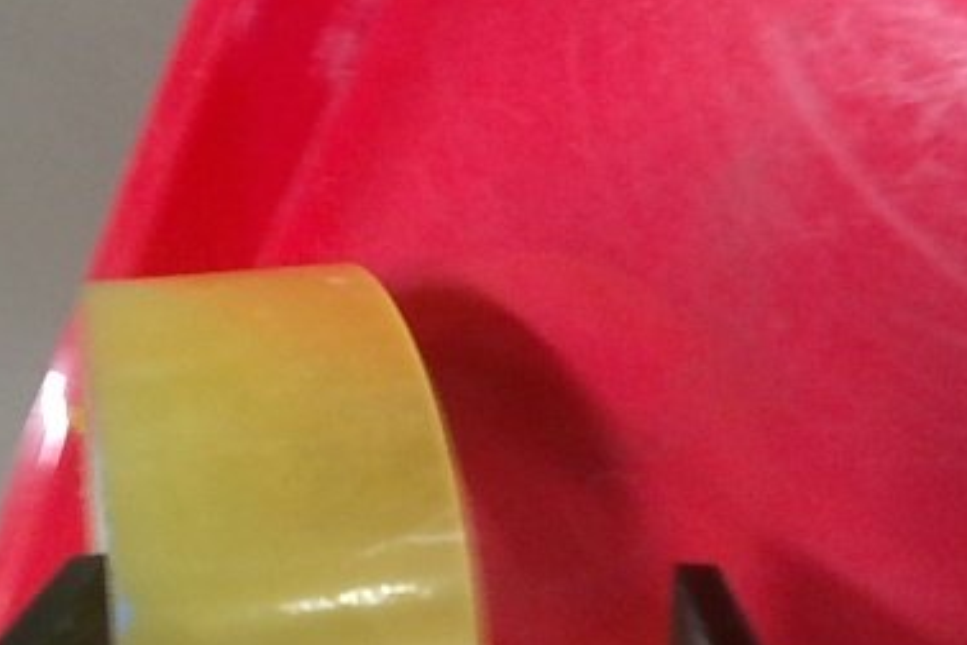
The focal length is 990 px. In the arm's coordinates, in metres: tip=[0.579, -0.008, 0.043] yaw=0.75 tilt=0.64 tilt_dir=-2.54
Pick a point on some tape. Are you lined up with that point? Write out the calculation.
Tape: pixel (287, 508)
Spot straight below the gripper: (404, 589)
Gap right in the picture ≈ -0.005 m
Gap up in the picture ≈ 0.018 m
Picture right, in the arm's axes = (cos(yaw), sin(yaw)) = (cos(0.75), sin(0.75)) = (0.732, 0.682)
Picture up, in the arm's axes = (-sin(yaw), cos(yaw)) = (-0.682, 0.732)
Move = gap right · picture right + gap up · picture up = -0.005 · (0.732, 0.682) + 0.018 · (-0.682, 0.732) = (-0.016, 0.010) m
Goal = tip + move = (0.579, -0.008) + (-0.016, 0.010) = (0.563, 0.002) m
Distance to move = √((-0.016)² + 0.010²) = 0.019 m
Lined up (within 0.02 m)? 0.019 < 0.02, so yes
